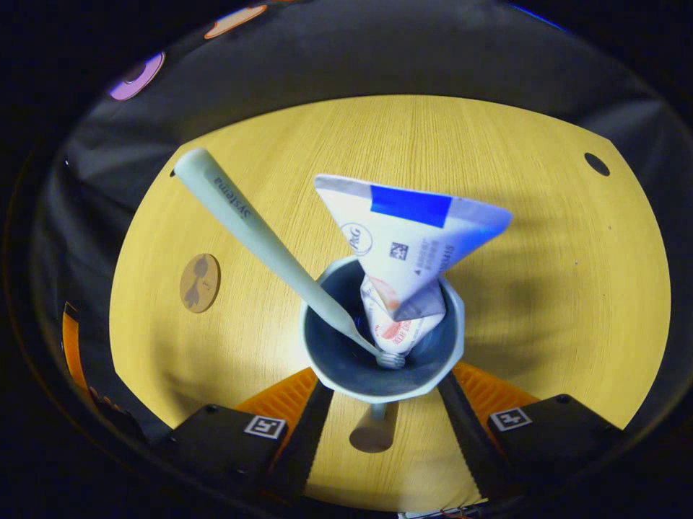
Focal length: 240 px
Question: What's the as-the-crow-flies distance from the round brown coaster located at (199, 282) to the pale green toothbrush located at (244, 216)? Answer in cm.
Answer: 27.0 cm.

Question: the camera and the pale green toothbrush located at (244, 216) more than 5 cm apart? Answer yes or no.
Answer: Yes.

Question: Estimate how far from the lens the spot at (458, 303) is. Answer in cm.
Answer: 9.4 cm.

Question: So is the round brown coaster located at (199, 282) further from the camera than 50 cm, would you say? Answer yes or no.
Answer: No.

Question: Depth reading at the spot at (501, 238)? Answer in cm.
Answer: 19.0 cm.

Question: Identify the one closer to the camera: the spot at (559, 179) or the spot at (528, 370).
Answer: The spot at (528, 370).

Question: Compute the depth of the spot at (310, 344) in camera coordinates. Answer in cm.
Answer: 10.5 cm.

